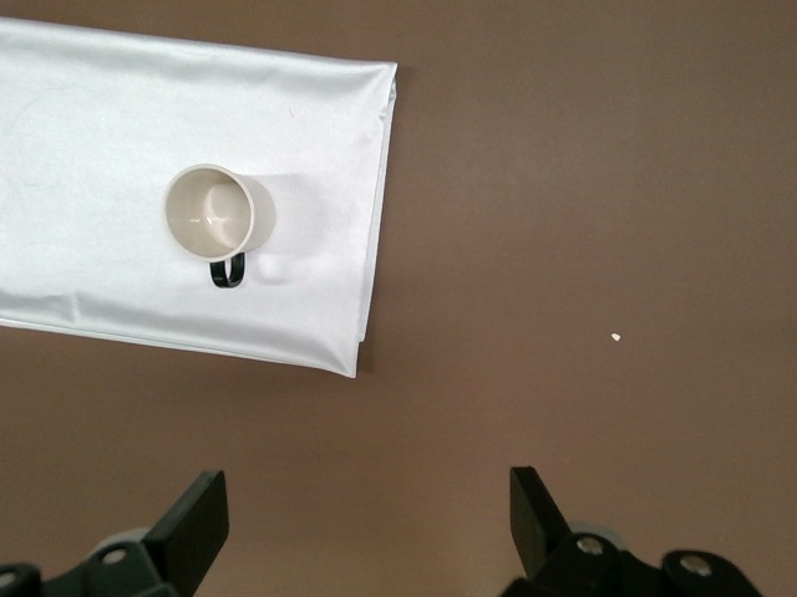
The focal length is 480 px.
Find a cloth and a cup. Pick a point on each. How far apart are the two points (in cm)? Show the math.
Cloth: pixel (106, 112), depth ≈ 54.1 cm
Cup: pixel (219, 212), depth ≈ 55.3 cm
Offset in the image plane ≈ 16.8 cm
Depth offset = 55.3 − 54.1 = 1.2 cm
Distance = √(offset in the image plane² + depth offset²) = √(16.8² + 1.2²) = 16.8 cm
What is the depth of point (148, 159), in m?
0.55
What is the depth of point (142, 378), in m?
0.59
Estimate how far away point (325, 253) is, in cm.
55.3
